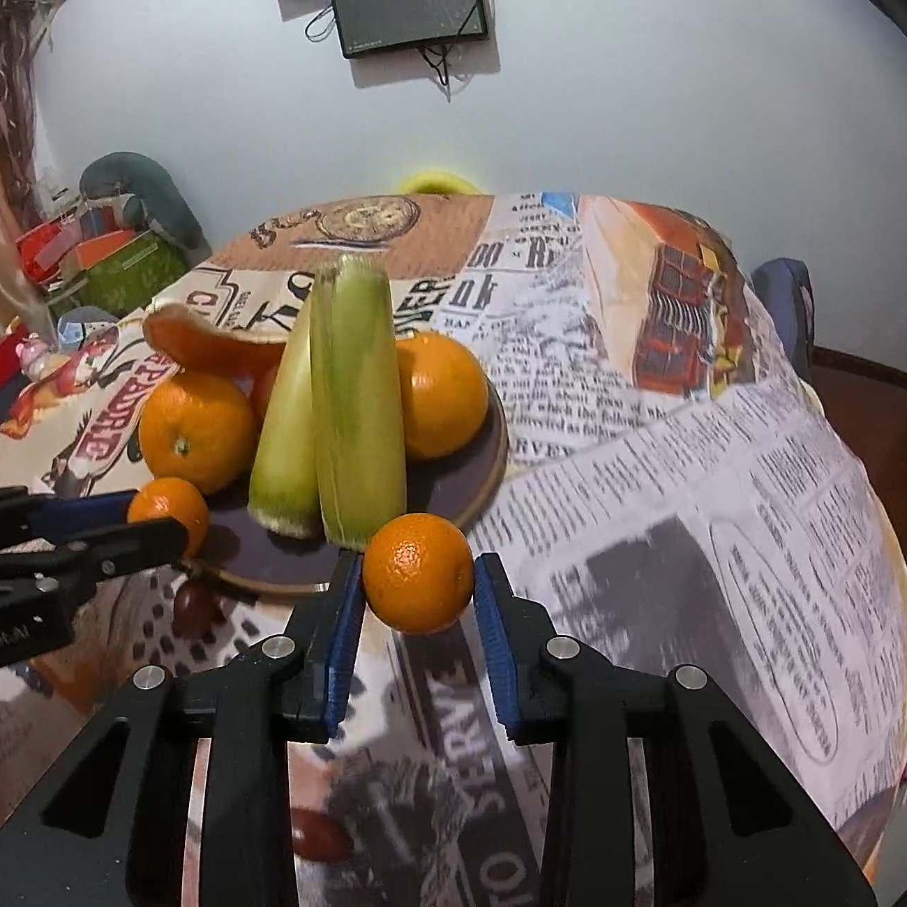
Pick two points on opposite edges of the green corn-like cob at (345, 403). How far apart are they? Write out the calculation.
Physical size ≈ 3.4 cm
Endpoints: (313, 405), (400, 400)
Size in pixels = √((400 − 313)² + (405 − 400)²) = 87 px
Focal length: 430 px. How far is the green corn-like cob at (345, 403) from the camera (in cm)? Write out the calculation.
Depth = focal length × physical size / size in pixels = 430 × 3.4 / 87 = 16.8 cm
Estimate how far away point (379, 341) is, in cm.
15.9
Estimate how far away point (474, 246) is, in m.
0.412
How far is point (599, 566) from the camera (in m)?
0.169
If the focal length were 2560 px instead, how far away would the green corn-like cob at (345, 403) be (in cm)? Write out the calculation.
Depth = focal length × physical size / size in pixels = 2560 × 3.4 / 87 = 100.0 cm
